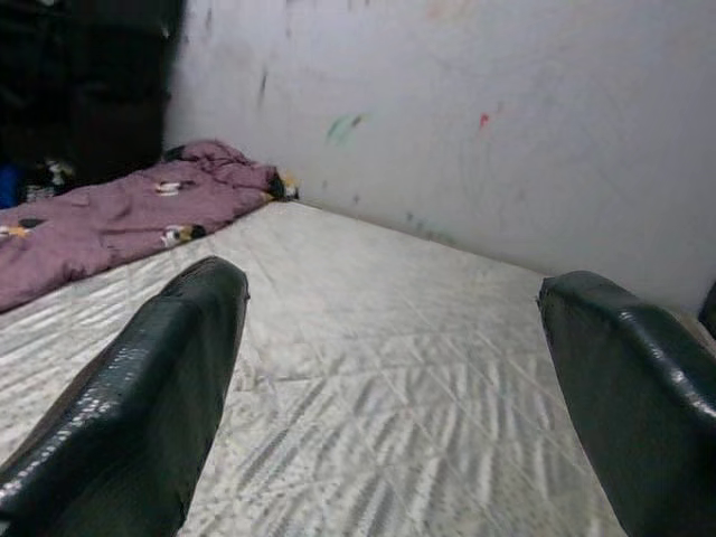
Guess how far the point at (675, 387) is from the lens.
6 centimetres
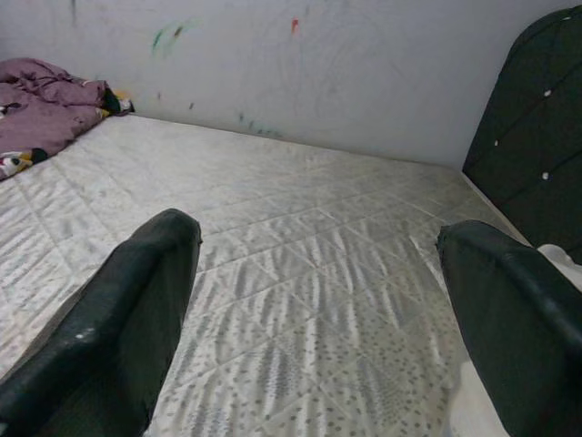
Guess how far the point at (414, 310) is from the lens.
69 centimetres
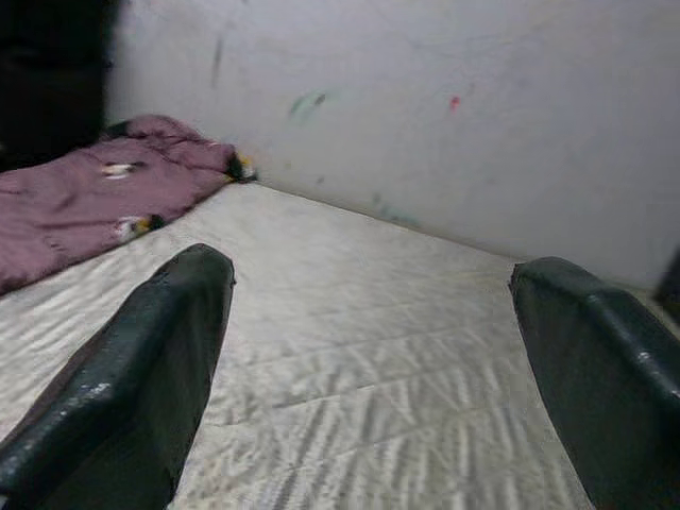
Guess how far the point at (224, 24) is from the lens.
133 centimetres
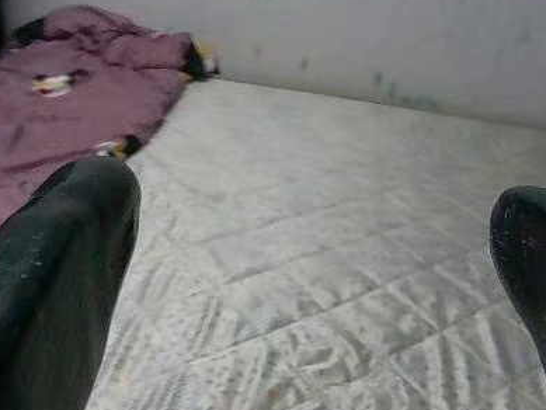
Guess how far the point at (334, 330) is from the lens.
69 centimetres
